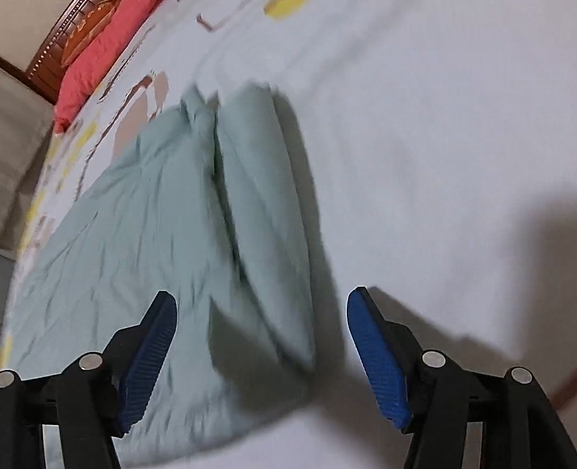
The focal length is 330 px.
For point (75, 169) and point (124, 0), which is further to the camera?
point (124, 0)

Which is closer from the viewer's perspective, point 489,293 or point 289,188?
point 489,293

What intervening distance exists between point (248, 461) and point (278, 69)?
0.25 m

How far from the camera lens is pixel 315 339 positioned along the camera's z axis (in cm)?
13.3

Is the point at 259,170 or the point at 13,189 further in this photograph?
the point at 13,189

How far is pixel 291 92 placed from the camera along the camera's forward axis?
0.676ft

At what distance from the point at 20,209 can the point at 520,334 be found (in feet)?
8.48

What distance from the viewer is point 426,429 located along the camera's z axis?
5.3 centimetres

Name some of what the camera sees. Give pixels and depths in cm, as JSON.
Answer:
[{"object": "garment", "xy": [258, 188], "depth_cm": 16.3}]

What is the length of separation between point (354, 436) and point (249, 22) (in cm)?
37.2

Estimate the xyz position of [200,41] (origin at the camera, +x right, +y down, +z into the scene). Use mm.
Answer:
(-116, -262, 377)

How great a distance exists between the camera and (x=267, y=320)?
13.5 centimetres

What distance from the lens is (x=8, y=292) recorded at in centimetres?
173.1

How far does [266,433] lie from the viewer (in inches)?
4.96

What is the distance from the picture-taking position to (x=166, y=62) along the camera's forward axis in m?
0.44

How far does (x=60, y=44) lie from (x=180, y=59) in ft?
4.96

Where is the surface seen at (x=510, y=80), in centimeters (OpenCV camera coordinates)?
(10.6, -7.0, 11.4)

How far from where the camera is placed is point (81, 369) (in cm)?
6.5
